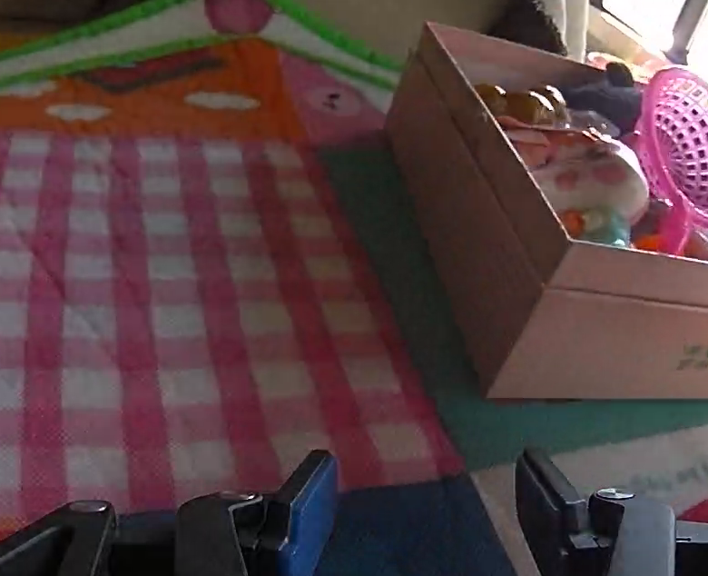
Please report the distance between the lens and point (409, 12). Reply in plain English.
Maybe 443mm.
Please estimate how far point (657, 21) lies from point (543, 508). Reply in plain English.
About 3099mm apart.
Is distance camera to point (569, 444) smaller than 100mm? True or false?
False
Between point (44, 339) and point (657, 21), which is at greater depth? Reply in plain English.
Looks like point (657, 21).
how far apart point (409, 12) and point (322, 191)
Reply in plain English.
Looks like 206mm.
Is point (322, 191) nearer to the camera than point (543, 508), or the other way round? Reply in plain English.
Looks like point (543, 508).
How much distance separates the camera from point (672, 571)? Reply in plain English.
Roughly 73mm from the viewpoint.
